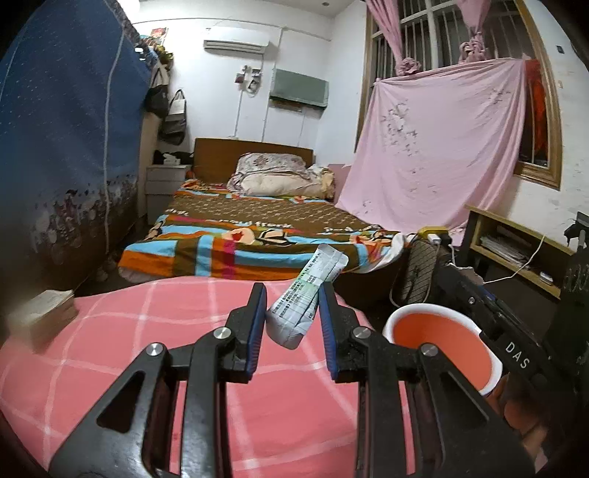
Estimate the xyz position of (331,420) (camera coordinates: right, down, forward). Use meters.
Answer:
(0.038, 0.172, 0.154)

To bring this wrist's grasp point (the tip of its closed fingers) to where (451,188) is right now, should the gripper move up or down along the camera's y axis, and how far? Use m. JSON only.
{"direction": "up", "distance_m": 0.296}

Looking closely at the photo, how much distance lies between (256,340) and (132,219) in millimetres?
1845

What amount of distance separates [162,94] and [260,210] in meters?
1.366

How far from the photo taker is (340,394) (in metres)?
0.188

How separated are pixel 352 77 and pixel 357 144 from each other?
2.746 ft

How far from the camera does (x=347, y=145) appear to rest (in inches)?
82.52

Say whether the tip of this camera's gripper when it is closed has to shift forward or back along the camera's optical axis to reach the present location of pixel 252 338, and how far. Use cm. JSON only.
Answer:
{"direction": "back", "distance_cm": 5.5}

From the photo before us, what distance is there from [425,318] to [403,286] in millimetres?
564

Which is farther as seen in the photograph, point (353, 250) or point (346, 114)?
point (346, 114)

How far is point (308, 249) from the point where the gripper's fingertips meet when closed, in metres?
0.690

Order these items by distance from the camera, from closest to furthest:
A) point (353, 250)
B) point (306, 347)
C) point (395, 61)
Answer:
point (306, 347) → point (353, 250) → point (395, 61)

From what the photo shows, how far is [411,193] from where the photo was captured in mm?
1333

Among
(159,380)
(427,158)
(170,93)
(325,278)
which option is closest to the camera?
(159,380)

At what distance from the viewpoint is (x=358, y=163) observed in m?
1.845

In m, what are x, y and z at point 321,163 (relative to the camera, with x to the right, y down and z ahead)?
(0.373, -0.859, 2.607)

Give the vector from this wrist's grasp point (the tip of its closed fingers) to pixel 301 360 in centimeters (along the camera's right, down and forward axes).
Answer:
(1.3, 11.1, 10.2)

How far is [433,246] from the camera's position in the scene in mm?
821

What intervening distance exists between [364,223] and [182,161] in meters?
1.928

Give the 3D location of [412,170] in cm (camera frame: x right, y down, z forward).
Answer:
(81.5, -43.3, 131.8)

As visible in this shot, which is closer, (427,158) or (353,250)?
(353,250)

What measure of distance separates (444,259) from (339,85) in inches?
91.88

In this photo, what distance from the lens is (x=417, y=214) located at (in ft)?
4.188

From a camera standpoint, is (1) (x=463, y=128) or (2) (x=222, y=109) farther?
(2) (x=222, y=109)

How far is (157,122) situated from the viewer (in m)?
1.875

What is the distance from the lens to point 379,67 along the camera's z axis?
5.104 feet

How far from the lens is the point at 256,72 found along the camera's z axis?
2201mm
